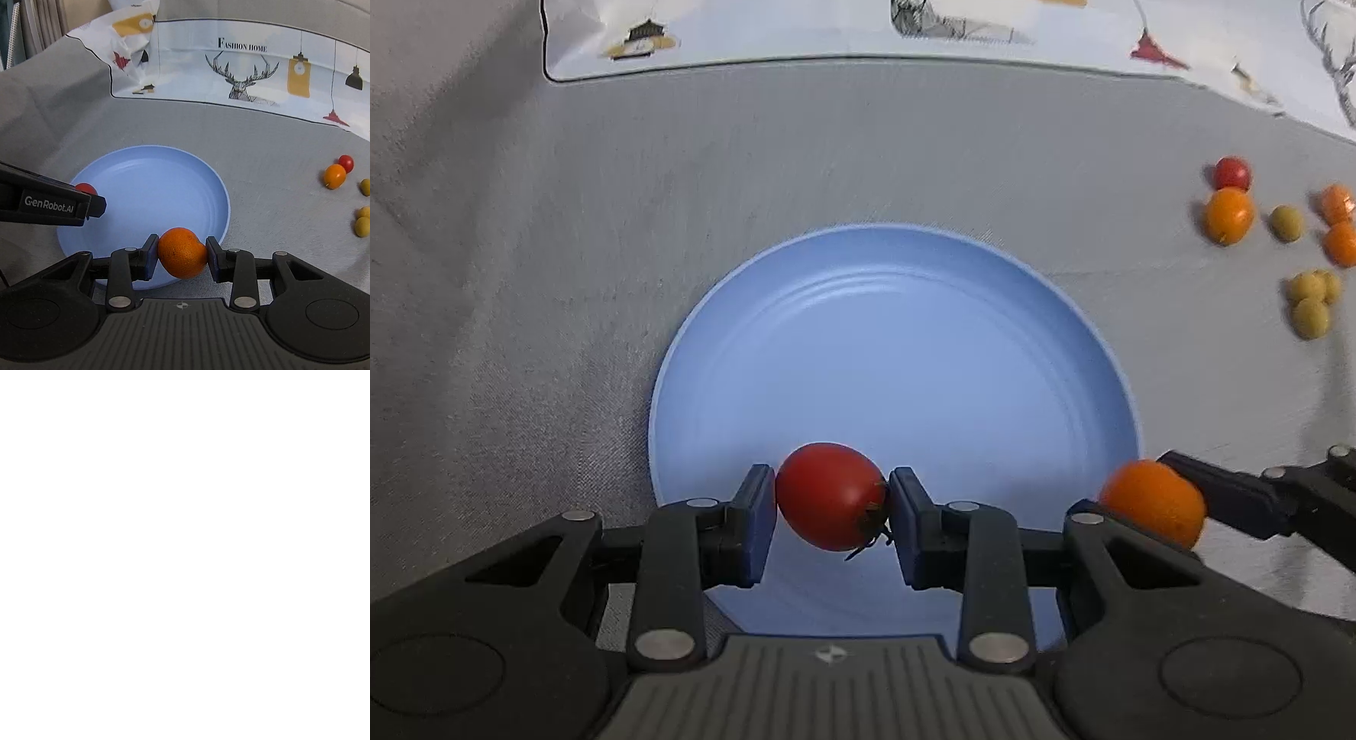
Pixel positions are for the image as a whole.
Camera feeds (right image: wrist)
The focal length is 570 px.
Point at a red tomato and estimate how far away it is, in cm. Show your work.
Location: (829, 495)
Edge pixels: (830, 443), (830, 551)
Size in pixels = 551 − 443 = 108 px
Actual size ≈ 2.8 cm
Distance from the camera = focal length × actual size / size in pixels = 570 × 2.8 / 108 = 14.8 cm
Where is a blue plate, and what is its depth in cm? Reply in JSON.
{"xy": [896, 335], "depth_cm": 24.7}
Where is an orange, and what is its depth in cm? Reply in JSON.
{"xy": [1150, 500], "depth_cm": 14.9}
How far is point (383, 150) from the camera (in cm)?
17.2
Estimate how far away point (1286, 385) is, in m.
0.26
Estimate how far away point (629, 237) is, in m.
0.28
